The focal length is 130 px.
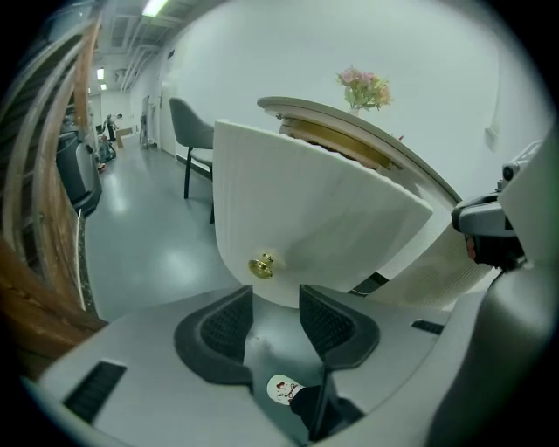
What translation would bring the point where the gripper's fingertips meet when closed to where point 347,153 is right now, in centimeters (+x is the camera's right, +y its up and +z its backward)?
(14.6, 20.6, -14.9)

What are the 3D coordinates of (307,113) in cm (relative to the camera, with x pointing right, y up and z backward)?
(5.4, 19.8, -20.0)

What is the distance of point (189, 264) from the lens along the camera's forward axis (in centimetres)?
68.2

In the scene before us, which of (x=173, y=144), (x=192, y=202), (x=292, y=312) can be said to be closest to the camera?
(x=292, y=312)

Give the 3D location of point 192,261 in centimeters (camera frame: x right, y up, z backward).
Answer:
(-51.9, -24.7, -69.8)

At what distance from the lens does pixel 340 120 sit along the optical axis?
0.601 feet

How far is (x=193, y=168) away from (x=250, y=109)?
3.911 feet

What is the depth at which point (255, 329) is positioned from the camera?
20.23 inches

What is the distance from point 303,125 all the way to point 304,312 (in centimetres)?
34.6

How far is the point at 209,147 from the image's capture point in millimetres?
640

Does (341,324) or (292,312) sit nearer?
(341,324)

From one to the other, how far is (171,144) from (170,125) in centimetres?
33.6

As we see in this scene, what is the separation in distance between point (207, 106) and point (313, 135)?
1.472m

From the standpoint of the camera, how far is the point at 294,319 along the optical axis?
583 mm

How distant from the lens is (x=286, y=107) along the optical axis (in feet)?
0.715

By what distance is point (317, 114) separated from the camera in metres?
0.194

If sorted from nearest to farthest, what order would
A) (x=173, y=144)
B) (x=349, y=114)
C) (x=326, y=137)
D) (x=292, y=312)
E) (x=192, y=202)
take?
(x=349, y=114), (x=326, y=137), (x=292, y=312), (x=192, y=202), (x=173, y=144)

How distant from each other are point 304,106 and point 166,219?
3.824ft

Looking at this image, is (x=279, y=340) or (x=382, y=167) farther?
(x=279, y=340)

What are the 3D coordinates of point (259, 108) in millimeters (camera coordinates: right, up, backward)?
(-139, 836, -805)

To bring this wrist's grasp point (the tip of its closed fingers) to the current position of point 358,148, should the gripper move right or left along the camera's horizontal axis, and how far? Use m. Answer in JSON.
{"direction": "right", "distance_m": 0.168}

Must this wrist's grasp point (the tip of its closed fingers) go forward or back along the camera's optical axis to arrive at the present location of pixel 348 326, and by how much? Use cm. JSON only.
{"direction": "back", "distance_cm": 6.5}

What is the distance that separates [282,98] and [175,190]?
1.442 metres

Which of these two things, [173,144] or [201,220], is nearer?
[201,220]

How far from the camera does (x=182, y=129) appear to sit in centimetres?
54.8

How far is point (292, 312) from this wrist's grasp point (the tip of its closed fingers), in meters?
0.664

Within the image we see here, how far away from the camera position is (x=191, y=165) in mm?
1546
